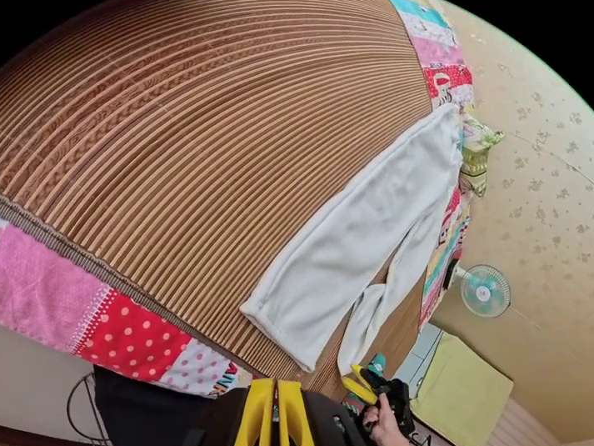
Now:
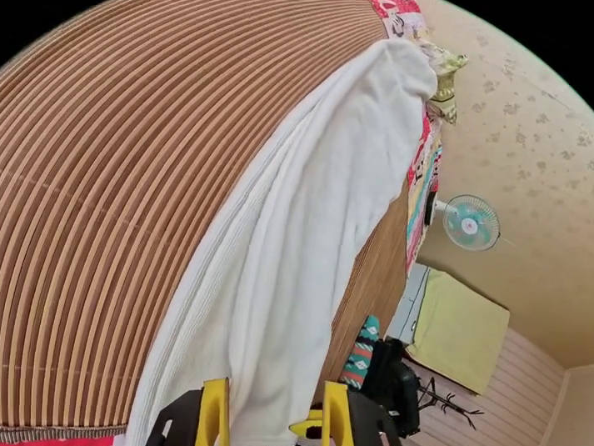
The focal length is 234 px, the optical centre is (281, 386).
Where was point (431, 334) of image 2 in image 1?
[434, 392]
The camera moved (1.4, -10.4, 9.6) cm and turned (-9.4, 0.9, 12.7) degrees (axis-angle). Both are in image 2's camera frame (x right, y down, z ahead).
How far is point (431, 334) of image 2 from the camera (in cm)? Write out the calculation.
Match in image 1: (434, 392)
Lens distortion: too large to triangulate
Estimated depth ≈ 181.2 cm
